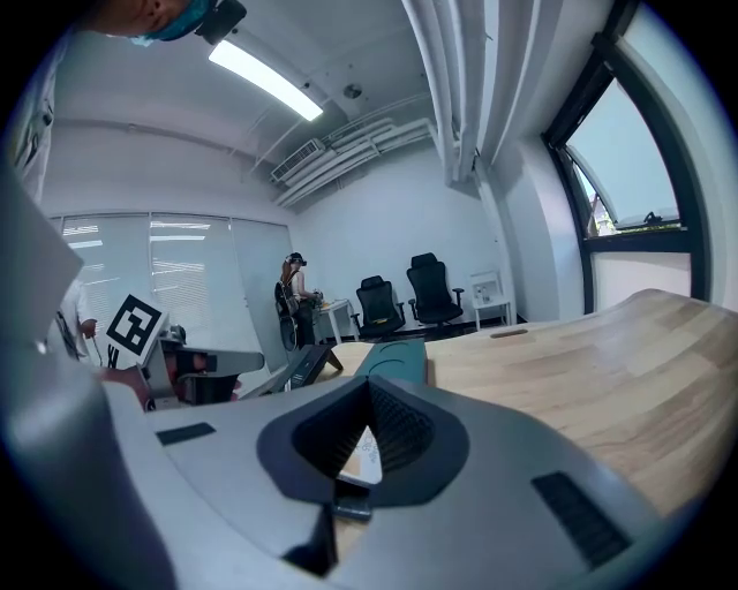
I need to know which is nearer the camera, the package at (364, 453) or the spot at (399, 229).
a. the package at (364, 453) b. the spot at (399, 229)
a
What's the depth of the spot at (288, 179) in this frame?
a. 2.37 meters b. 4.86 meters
a
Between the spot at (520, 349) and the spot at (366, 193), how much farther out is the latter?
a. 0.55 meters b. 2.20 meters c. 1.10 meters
b
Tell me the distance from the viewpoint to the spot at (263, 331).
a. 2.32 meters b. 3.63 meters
a
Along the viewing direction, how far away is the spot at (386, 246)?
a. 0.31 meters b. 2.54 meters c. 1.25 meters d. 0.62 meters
b
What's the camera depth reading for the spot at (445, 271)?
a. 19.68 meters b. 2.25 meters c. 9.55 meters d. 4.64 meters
b
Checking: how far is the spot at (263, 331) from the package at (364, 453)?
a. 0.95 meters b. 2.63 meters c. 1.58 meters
b
